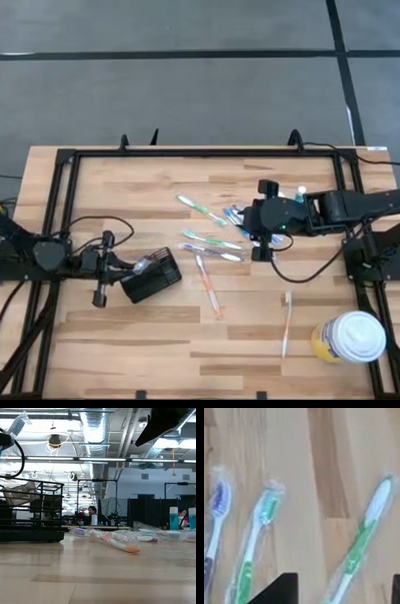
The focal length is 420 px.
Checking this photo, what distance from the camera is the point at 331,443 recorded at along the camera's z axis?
1.377ft

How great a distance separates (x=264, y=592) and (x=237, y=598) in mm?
236

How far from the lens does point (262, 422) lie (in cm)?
40.3

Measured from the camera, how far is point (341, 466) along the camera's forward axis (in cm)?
41.1

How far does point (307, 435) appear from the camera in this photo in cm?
41.4

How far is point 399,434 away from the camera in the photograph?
0.457 metres

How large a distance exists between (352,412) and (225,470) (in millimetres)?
161

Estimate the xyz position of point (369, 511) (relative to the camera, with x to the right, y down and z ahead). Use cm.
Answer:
(6.4, 0.6, 39.6)

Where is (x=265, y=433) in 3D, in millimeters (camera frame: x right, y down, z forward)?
(-35, -69, 399)

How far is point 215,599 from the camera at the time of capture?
31.5 centimetres

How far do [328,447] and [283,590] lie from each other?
0.335 m

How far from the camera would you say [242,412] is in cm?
40.0

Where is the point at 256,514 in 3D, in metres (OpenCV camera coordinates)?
(-0.038, 0.007, 0.351)

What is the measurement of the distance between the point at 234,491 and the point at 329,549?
0.097 meters

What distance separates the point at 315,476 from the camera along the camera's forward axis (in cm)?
39.6

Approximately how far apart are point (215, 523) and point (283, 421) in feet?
0.434

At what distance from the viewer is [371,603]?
0.359 metres
